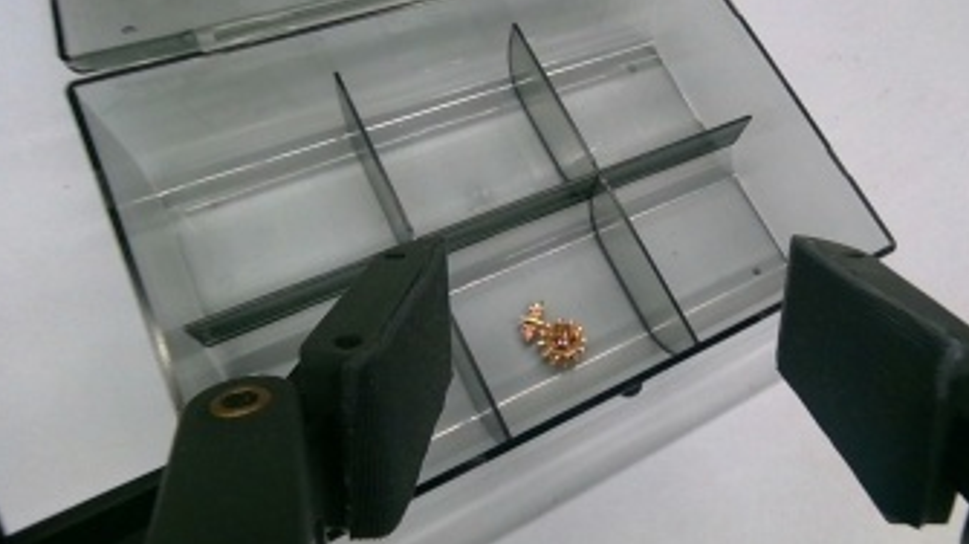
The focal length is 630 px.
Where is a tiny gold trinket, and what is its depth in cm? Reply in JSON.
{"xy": [551, 334], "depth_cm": 19.1}
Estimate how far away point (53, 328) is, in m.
0.168
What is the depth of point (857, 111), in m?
0.250
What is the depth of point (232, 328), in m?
0.166
